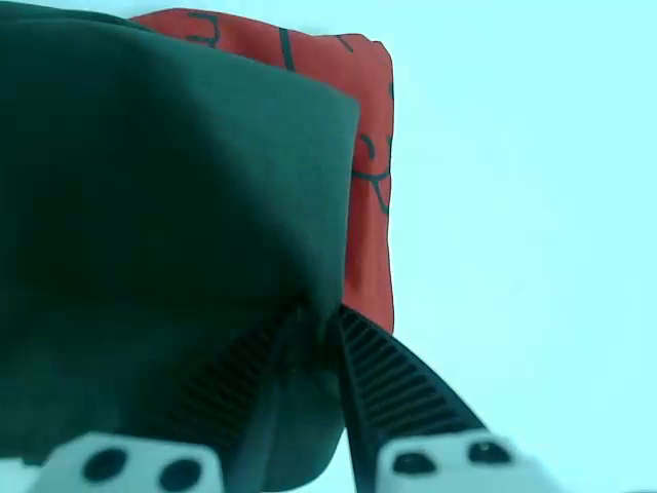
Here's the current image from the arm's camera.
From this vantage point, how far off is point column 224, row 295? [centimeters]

14.8

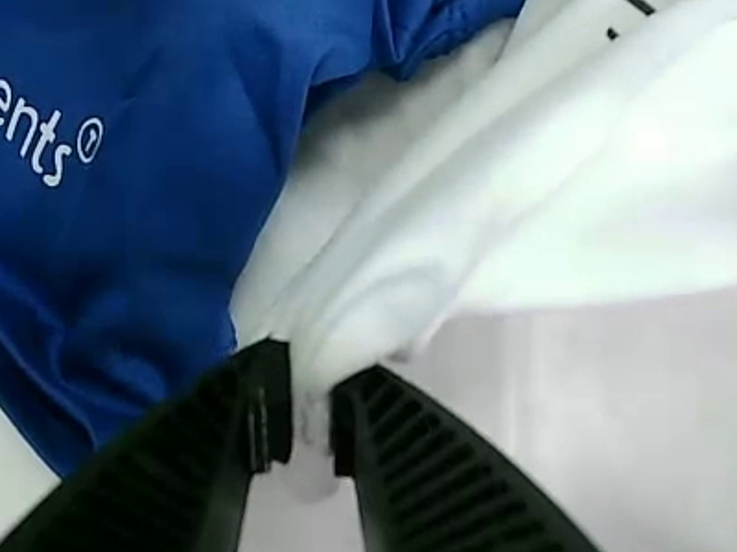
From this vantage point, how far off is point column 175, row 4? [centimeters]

19.1

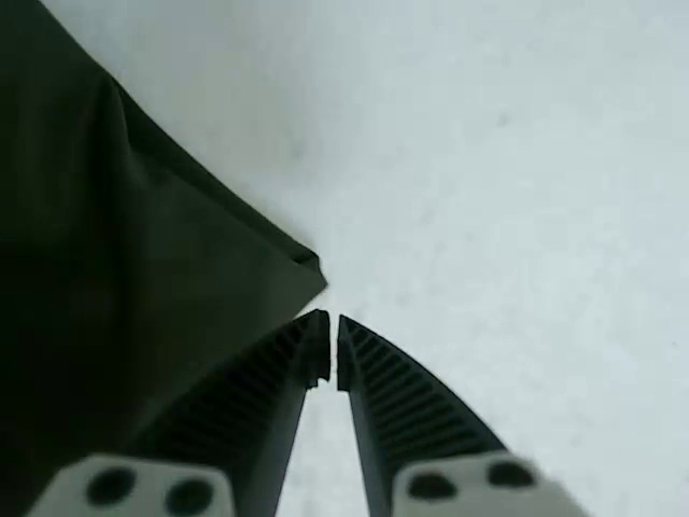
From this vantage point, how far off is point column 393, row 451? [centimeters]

8.5

